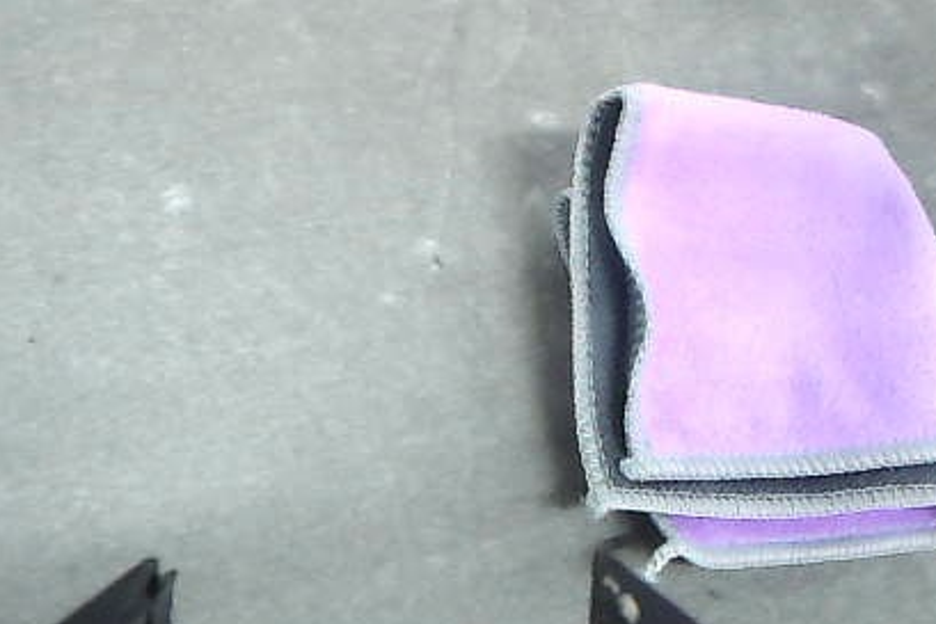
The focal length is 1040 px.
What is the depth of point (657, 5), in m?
0.38
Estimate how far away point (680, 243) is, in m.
0.30
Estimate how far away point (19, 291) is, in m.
0.29
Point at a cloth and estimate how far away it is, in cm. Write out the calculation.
Location: (788, 394)
Endpoints: (768, 107), (810, 559)
Apparent size = √((810 - 768)² + (559 - 107)²) = 454 px
Actual size ≈ 13.1 cm
Depth = focal length · actual size / apparent size = 1040 · 13.1 / 454 = 30.0 cm
